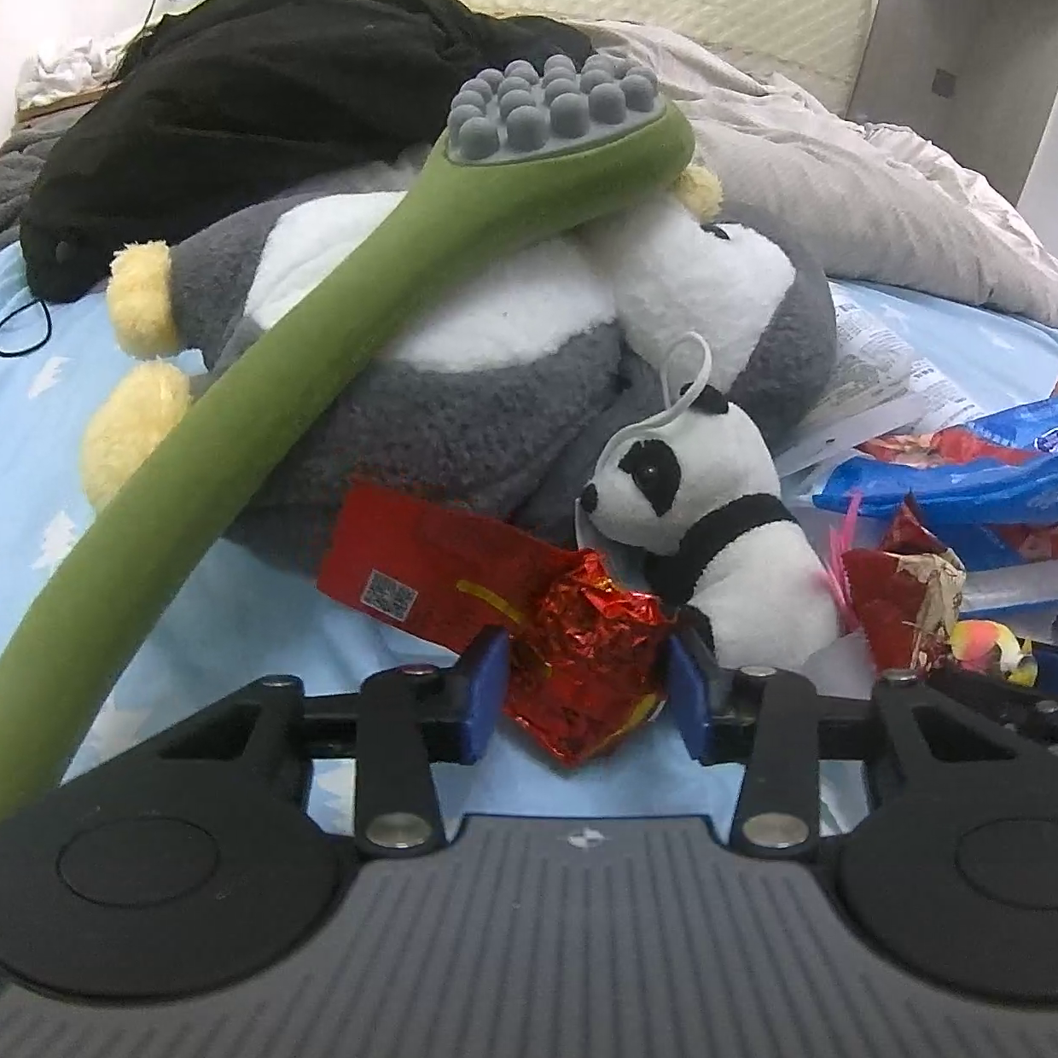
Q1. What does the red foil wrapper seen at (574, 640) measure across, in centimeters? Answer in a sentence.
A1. The red foil wrapper seen at (574, 640) is roughly 4.2 centimeters across.

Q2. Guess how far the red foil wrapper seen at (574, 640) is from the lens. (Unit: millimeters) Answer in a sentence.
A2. The camera is separated from the red foil wrapper seen at (574, 640) by 151 millimeters.

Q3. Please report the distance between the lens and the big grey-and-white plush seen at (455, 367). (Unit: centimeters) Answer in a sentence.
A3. Looking through the camera, the big grey-and-white plush seen at (455, 367) is about 17.8 centimeters away.

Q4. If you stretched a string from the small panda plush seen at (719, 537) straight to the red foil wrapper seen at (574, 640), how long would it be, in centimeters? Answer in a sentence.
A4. The direct distance between the small panda plush seen at (719, 537) and the red foil wrapper seen at (574, 640) works out to 6.3 centimeters.

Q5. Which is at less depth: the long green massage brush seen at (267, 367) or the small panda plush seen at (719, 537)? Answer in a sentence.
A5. Looking at the long green massage brush seen at (267, 367) and the small panda plush seen at (719, 537), what sits nearer the lens is the long green massage brush.

